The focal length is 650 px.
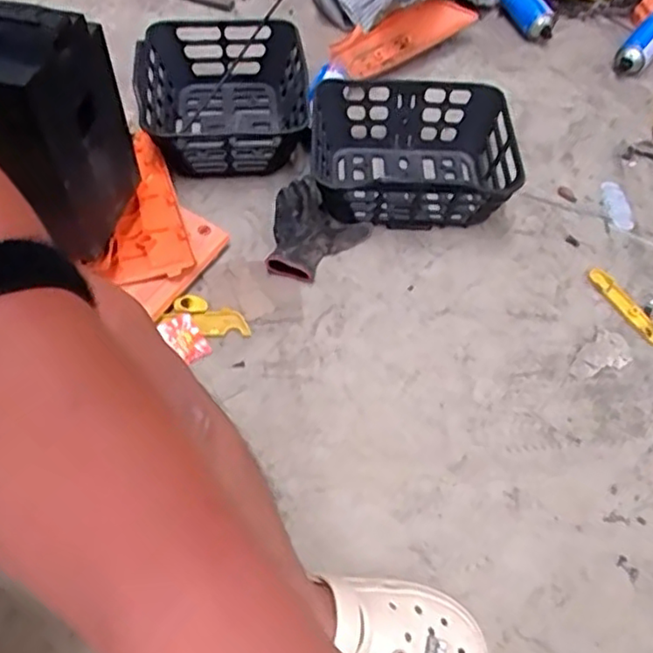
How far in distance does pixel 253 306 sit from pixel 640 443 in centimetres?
55.9

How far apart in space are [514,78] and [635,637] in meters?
1.008

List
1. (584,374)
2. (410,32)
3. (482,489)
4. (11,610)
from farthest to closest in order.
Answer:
1. (410,32)
2. (584,374)
3. (482,489)
4. (11,610)

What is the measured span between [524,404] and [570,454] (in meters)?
0.087

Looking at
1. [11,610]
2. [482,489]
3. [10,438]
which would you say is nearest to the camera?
[10,438]

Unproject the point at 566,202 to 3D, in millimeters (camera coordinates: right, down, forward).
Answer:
(403, -207, 1081)

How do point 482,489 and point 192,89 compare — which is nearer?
point 482,489

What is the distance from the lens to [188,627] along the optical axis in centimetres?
14.8

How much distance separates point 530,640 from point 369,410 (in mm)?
323

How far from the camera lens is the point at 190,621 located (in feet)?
0.487

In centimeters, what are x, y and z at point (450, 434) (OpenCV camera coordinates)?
(16.3, 14.3, 84.0)

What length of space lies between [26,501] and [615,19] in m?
1.436

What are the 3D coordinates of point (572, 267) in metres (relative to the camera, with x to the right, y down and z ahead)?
(0.383, -0.092, 1.000)

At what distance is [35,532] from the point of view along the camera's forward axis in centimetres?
16.5

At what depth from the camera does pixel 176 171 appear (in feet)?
3.426

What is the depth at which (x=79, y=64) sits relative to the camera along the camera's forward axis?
0.748 metres

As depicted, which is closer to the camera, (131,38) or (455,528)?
(455,528)

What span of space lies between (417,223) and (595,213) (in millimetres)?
307

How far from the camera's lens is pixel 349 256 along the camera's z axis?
39.08 inches

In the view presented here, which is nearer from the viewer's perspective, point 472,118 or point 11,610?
point 11,610

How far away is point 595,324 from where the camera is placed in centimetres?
93.3

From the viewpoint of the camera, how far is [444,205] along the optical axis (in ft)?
3.312

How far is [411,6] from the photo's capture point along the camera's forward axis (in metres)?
1.234
